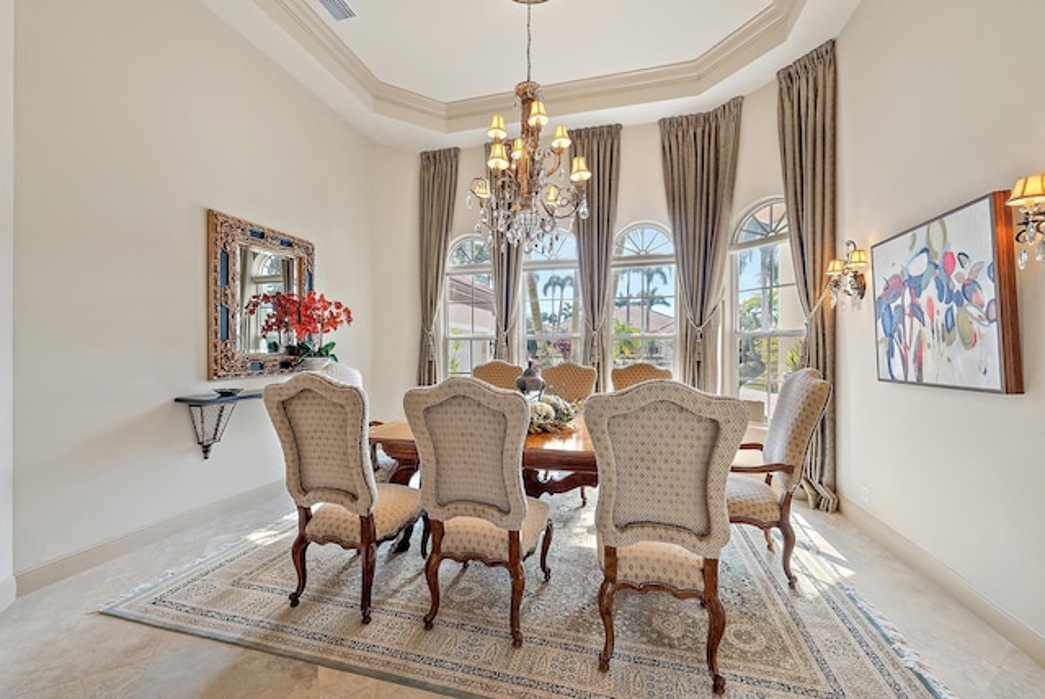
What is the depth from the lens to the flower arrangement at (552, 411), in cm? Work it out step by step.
Edge pixels: (530, 413), (576, 413)
True size across the line of sight ≈ 28.6 cm
Apparent size = 576 − 530 = 46 px
Focal length ≈ 460 px
Distance = focal length × true size ÷ apparent size = 460 × 28.6 ÷ 46 = 286.0 cm
